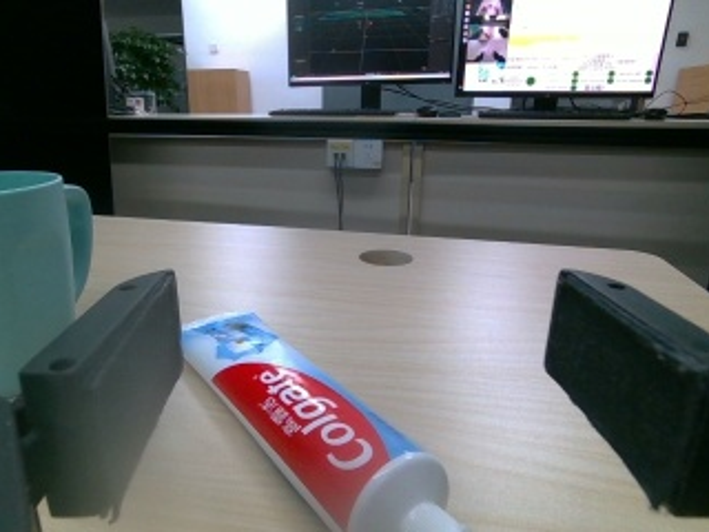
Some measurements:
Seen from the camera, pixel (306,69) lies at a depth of 1.76 m.
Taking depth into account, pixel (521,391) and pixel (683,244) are 1.37 m apart.
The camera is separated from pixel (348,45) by 1.70 m.
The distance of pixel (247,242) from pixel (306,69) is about 1.45 m.
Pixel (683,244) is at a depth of 1.35 m.
